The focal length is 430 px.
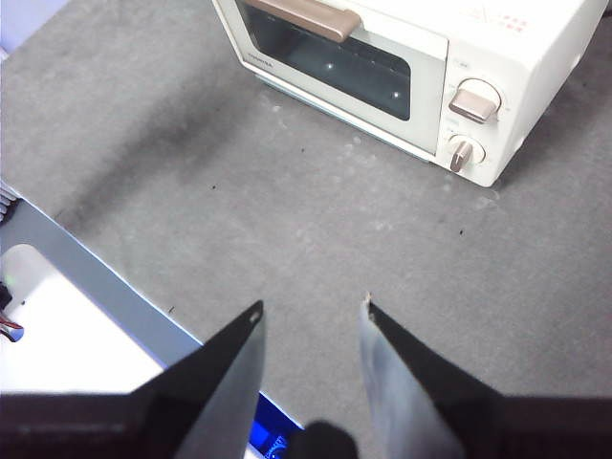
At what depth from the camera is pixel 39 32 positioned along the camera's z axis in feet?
2.430

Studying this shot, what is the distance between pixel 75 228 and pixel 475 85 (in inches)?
19.57

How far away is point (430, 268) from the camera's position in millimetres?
453

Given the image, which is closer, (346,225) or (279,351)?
(279,351)

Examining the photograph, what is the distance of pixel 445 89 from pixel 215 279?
31.2 cm

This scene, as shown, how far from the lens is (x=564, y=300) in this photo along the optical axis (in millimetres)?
417

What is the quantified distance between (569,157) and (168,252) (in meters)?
0.469

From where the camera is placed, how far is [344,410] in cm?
41.3

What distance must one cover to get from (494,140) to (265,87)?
33.6cm

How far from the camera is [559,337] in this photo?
0.404 meters

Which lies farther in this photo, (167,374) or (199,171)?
(199,171)

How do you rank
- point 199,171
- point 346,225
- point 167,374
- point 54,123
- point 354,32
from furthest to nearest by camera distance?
point 54,123 → point 199,171 → point 346,225 → point 354,32 → point 167,374

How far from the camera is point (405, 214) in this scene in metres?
0.483

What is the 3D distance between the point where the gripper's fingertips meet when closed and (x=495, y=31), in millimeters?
269

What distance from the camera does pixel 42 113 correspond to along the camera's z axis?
65.5 centimetres

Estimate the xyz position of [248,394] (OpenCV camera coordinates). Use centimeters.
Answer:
(-1.6, 4.2, 10.8)

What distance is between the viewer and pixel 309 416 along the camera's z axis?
416mm

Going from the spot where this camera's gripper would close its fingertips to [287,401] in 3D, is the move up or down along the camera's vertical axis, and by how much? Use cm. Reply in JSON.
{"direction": "down", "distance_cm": 14.5}

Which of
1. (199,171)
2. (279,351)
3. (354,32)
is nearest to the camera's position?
(354,32)

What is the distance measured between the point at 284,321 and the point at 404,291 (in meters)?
0.131

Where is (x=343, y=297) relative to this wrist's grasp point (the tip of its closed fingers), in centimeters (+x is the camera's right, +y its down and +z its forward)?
(3.2, 4.8, 32.4)

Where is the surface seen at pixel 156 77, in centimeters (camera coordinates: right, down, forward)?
(-23.4, -22.3, 64.4)

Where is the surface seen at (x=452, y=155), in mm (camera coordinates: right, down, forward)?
(139, -73, 434)

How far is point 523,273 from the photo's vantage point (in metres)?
0.434

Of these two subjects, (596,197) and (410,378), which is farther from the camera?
(596,197)

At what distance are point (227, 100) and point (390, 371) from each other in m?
0.561

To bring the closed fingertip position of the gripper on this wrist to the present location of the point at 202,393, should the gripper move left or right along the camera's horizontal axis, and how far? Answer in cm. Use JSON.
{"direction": "left", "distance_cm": 2.0}
